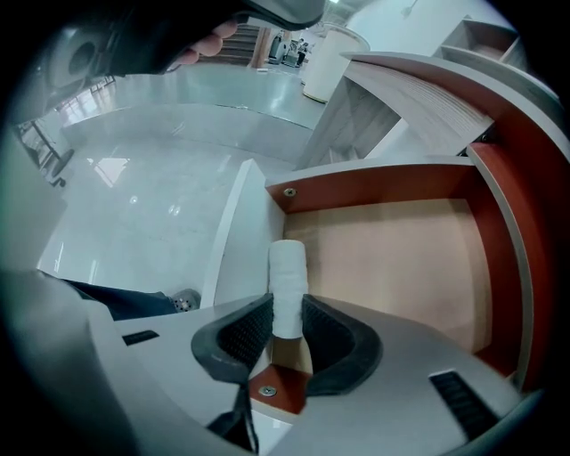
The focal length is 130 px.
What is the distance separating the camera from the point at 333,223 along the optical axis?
0.147 metres

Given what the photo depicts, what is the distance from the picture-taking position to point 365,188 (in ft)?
0.380

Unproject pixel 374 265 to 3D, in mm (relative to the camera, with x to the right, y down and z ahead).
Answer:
(84, 35, 114)

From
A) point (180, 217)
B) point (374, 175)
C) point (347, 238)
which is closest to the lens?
point (374, 175)

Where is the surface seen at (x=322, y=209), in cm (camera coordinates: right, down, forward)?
(4.3, -2.4, 15.7)

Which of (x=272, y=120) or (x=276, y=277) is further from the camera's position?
(x=272, y=120)

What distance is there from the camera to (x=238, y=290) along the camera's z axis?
0.091 metres

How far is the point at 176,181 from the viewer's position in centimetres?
59.3

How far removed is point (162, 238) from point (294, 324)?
687mm

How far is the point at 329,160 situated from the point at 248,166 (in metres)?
0.818

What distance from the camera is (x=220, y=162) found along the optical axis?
72.3cm

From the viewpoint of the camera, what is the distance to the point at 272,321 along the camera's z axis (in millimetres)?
104

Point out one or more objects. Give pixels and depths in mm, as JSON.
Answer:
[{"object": "white roll", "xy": [289, 275], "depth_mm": 111}, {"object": "open desk drawer", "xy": [384, 258], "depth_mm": 112}]

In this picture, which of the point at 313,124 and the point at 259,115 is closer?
the point at 259,115

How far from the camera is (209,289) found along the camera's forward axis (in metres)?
0.089

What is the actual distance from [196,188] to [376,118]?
98.0 cm

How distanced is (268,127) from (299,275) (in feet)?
2.865

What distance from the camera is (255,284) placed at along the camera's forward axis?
0.364 ft
